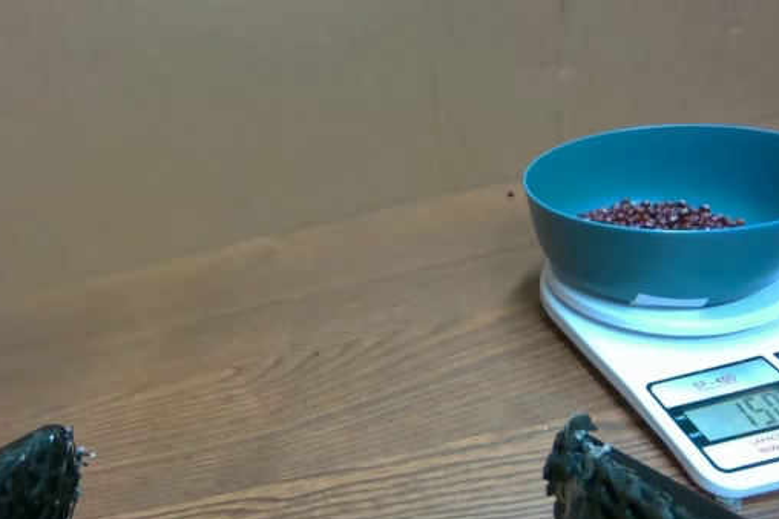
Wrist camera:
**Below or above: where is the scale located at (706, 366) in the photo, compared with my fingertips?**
The scale located at (706, 366) appears above the fingertips in the photo.

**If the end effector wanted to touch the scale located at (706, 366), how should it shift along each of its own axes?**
Shift 0.215 m to the right, 0.092 m down and 0.154 m forward.

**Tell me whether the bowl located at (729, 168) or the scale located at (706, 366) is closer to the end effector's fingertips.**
My pick is the scale.

